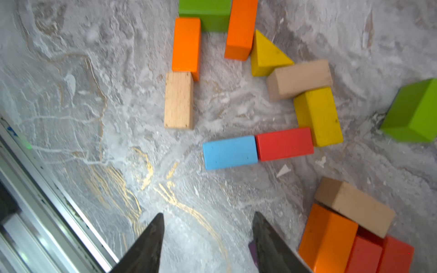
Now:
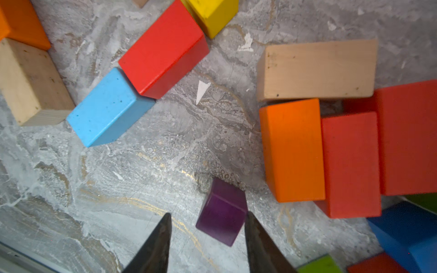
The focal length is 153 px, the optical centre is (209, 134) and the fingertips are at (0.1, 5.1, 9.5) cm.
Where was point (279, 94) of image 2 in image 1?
[340, 210]
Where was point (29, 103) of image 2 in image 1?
[182, 119]
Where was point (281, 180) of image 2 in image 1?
[320, 260]
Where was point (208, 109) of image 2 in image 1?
[282, 184]
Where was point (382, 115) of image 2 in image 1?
[385, 252]
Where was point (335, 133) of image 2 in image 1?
[359, 248]
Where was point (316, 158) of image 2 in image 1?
[345, 257]
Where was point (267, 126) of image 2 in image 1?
[326, 223]
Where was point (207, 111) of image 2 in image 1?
[280, 185]
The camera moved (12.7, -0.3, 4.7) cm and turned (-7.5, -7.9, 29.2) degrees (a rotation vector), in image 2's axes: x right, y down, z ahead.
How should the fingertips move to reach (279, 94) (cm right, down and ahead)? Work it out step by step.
Same point in image 1: (340, 210)
Lens distortion: small
Without the rotation = (340, 210) rotated by (7.5, 7.9, -29.2) degrees = (396, 110)
Shift in x = 396 − 279 = 117 px
Pixels from centre = 396 − 209 = 187 px
Depth = (focal length × move right − pixels from centre × move ahead) / shift = (153 × 12.7 − 187 × 4.7) / 117 = (1943.1 − 878.9) / 117 = 1064.2 / 117 = 9.1 cm
Right of the camera = (x − centre x) × depth / focal length = (279 − 209) × 9.1 / 153 = 4.2 cm
Down from the camera = (y − centre y) × depth / focal length = (94 − 134) × 9.1 / 153 = -2.4 cm
Offset = (right, down, depth) − fingertips = (4.2, -2.4, 9.1) − (0.1, 5.1, 9.5) = (4.1, -7.5, -0.4) cm
Would the fingertips close on that exact spot? no
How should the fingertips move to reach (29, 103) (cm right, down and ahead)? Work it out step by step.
Same point in image 1: (182, 119)
Lens distortion: small
Without the rotation = (182, 119) rotated by (7.5, 7.9, -29.2) degrees = (193, 110)
Shift in x = 193 − 29 = 164 px
Pixels from centre = 193 − 209 = -16 px
Depth = (focal length × move right − pixels from centre × move ahead) / shift = (153 × 12.7 − (-16) × 4.7) / 164 = (1943.1 − (-75.2)) / 164 = 2018.3 / 164 = 12.3 cm
Right of the camera = (x − centre x) × depth / focal length = (29 − 209) × 12.3 / 153 = -14.5 cm
Down from the camera = (y − centre y) × depth / focal length = (103 − 134) × 12.3 / 153 = -2.5 cm
Offset = (right, down, depth) − fingertips = (-14.5, -2.5, 12.3) − (0.1, 5.1, 9.5) = (-14.6, -7.6, 2.8) cm
Would the fingertips close on that exact spot? no
